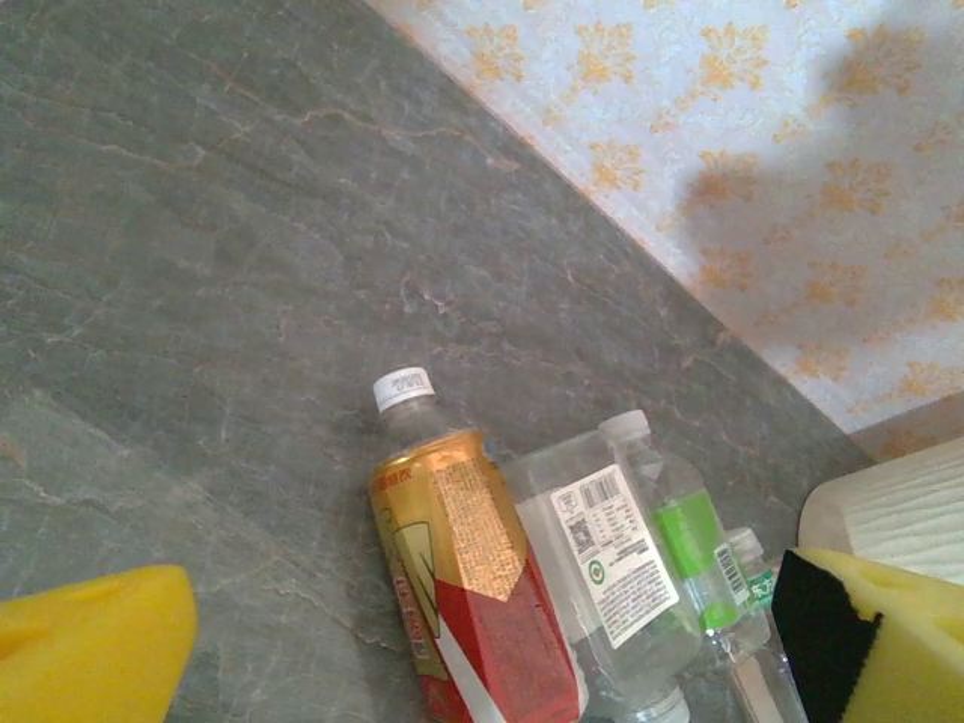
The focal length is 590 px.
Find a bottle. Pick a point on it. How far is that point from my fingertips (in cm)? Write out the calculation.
Where the fingertips would meet: pixel (482, 582), depth ≈ 9.4 cm
Bottle: pixel (490, 651), depth ≈ 25.3 cm
Forward = object depth − fingertip depth = 25.3 − 9.4 = 15.9 cm
Right of the fingertips ≈ 0.6 cm
Down from the fingertips ≈ 8.9 cm
Distance = √(forward² + right² + down²) = √(15.9² + 0.6² + 8.9²) = 18.2 cm
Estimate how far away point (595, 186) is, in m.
0.546
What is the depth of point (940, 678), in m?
0.060
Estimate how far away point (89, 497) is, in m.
0.252
